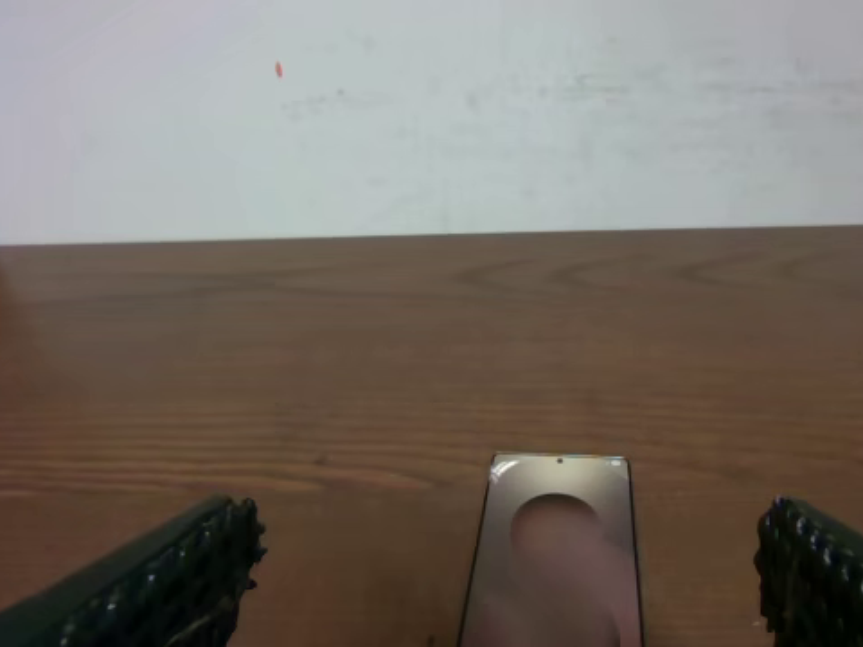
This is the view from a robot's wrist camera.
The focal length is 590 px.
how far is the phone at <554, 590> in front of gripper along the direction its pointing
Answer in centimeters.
11 cm
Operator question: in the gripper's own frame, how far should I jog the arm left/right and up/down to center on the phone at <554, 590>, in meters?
Right by 0.02 m, then down by 0.15 m
